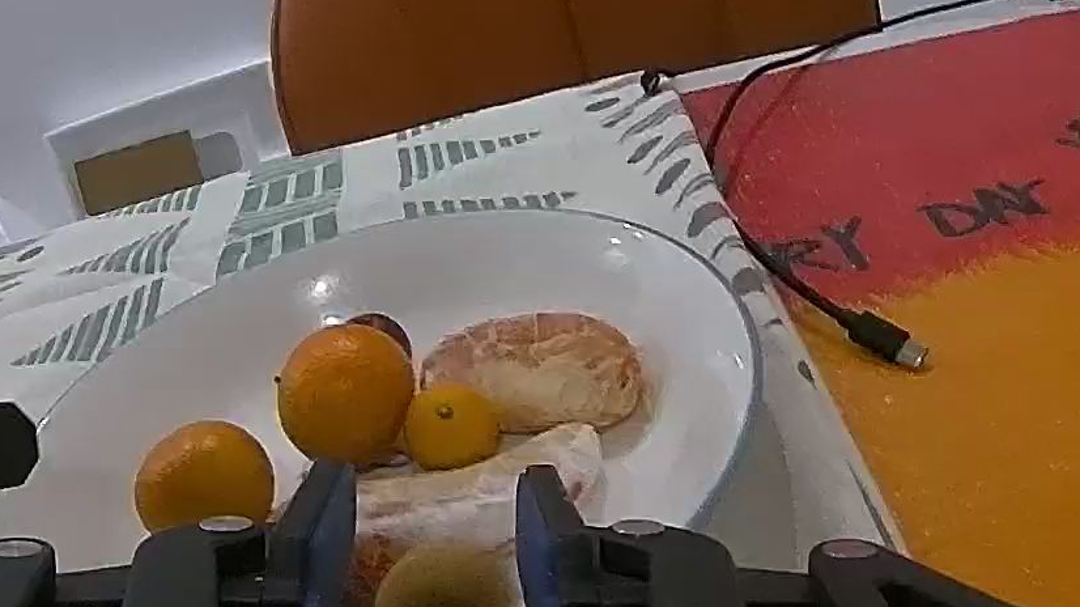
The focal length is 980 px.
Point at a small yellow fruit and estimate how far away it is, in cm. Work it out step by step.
Pixel: (451, 427)
Edges: (403, 427), (498, 427)
Apparent span = 498 − 403 = 95 px
Real span ≈ 2.5 cm
Distance = focal length × real span ÷ apparent span = 980 × 2.5 ÷ 95 = 25.8 cm
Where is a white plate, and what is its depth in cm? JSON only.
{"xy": [212, 356], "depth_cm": 31.7}
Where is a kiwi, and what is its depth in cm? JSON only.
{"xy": [445, 605], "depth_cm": 11.9}
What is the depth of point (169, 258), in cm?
45.8
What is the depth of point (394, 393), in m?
0.26
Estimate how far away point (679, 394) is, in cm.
23.6
